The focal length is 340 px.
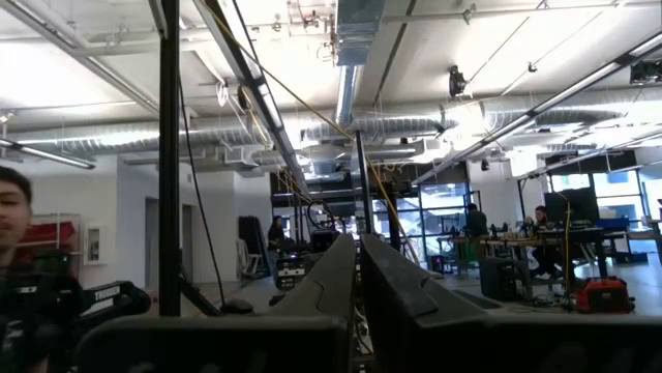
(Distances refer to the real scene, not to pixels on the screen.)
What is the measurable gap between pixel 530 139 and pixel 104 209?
5.817 metres

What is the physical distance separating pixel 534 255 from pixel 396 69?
8.515ft

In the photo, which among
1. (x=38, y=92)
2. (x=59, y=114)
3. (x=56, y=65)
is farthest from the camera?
(x=59, y=114)

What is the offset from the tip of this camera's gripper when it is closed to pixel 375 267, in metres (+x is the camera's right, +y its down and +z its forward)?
(0.001, 0.001, -0.026)

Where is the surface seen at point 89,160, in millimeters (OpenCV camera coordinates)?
(-3108, -370, 4344)

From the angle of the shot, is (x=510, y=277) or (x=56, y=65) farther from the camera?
(x=510, y=277)

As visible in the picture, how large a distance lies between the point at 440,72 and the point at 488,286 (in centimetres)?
242.0

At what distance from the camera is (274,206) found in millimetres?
4924

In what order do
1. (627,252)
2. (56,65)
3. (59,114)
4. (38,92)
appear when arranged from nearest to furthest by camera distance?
(56,65) → (38,92) → (59,114) → (627,252)

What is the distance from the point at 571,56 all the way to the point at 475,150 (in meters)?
1.687

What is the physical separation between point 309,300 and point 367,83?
3.874 m

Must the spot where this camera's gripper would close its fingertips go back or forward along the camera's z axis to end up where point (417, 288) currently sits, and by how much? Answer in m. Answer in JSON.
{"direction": "back", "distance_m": 0.040}

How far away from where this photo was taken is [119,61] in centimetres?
296.4

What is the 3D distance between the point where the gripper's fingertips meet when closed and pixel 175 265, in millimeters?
681

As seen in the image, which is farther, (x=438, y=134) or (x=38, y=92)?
(x=438, y=134)

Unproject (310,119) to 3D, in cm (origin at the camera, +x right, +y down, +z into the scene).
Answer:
(-20.8, -82.3, 403.6)

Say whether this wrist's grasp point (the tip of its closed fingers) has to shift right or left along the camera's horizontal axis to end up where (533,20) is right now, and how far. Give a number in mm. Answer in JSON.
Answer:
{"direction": "right", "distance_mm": 1758}

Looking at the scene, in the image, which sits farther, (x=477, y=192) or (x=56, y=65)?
(x=477, y=192)

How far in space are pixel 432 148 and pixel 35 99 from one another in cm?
482.0

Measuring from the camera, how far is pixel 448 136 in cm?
472.3

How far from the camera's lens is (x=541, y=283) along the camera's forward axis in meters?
3.751

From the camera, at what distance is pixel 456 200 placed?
5.008 meters

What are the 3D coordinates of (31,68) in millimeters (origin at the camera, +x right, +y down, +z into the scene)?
(-2668, -1075, 3002)

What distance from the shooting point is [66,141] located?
3828mm

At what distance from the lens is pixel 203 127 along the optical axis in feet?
12.773

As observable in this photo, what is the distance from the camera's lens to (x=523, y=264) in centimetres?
362.9

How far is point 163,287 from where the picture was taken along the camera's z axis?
0.678 metres
